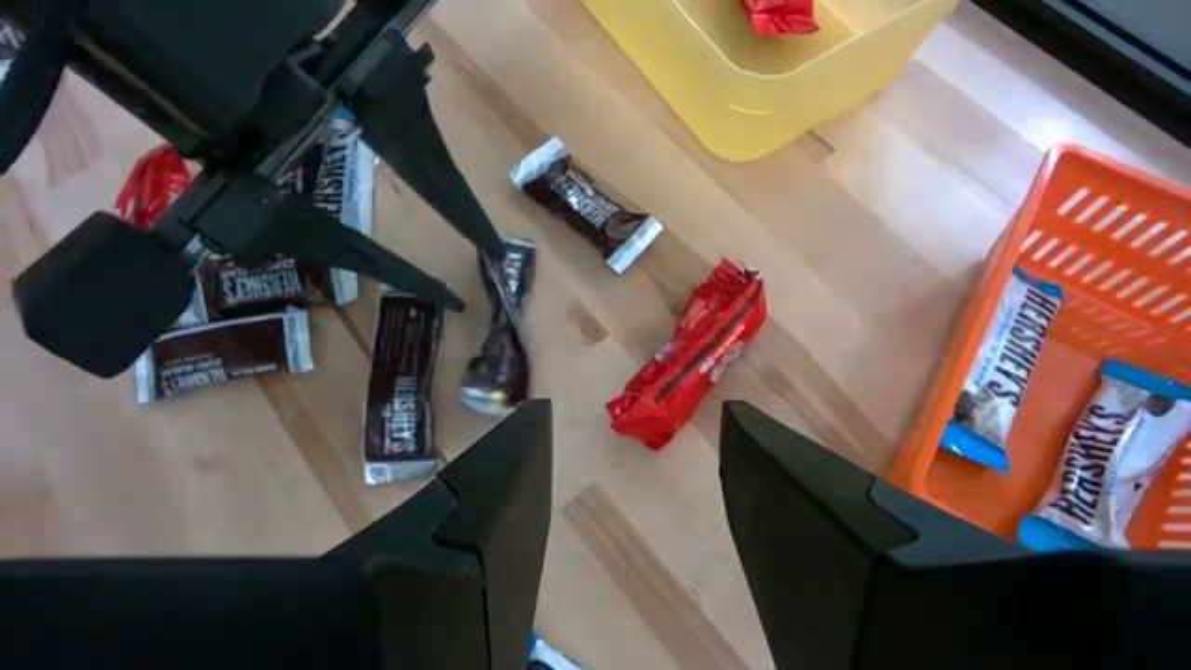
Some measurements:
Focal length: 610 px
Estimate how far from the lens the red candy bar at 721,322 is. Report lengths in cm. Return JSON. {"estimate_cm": 23.4}
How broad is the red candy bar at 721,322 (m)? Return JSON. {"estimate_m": 0.023}
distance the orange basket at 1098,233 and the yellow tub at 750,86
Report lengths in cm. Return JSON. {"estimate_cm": 14.9}
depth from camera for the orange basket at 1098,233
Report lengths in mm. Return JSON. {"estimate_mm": 236}
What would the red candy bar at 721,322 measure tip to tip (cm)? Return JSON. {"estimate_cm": 8.1}
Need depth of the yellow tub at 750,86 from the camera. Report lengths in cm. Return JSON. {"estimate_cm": 23.2}
